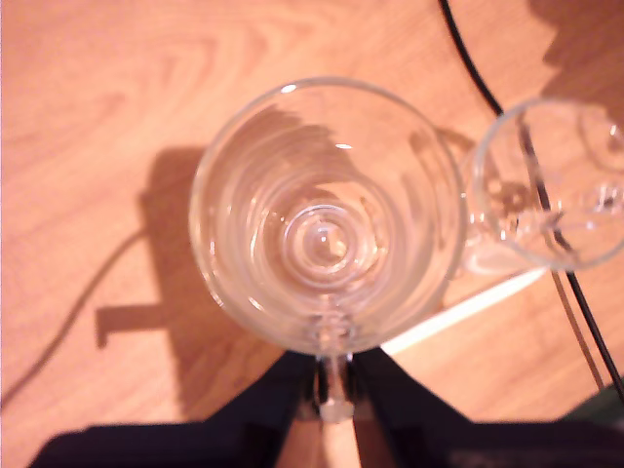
quick check: point x=451, y=61 or point x=350, y=355 closer to cam?
=> point x=350, y=355
What is the depth value of point x=465, y=278? Roughly is fine. Don't use digits.
=> two hundred sixty-two millimetres
How far does the pen located at x=478, y=307 lie from the point of view of this shot? Roughly is fine. Don't use digits.
=> two hundred fifty-eight millimetres
Find the distance between point x=74, y=252 and the camera. Roughly is fine. Don't use digits.
=> two hundred thirty-nine millimetres
